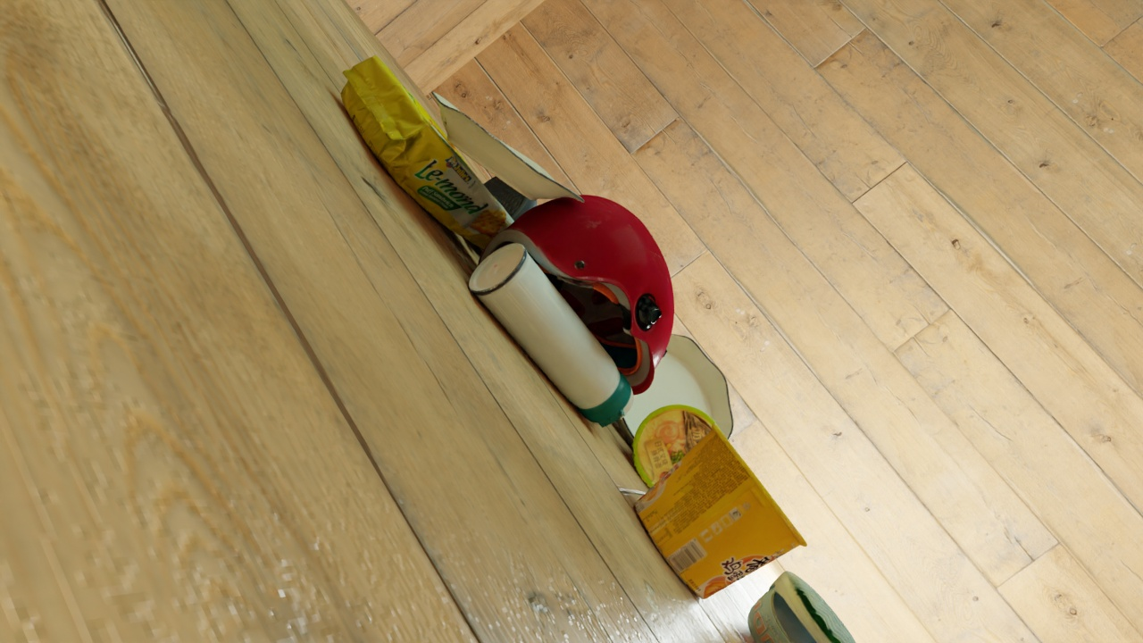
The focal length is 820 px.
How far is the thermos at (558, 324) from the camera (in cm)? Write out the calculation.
Edge pixels: (486, 256), (624, 412)
Actual size across the view: about 21.4 cm
Apparent size = sqrt((624 - 486)^2 + (412 - 256)^2) = 208 px
Distance from the camera = focal length * actual size / apparent size = 820 * 21.4 / 208 = 84.4 cm
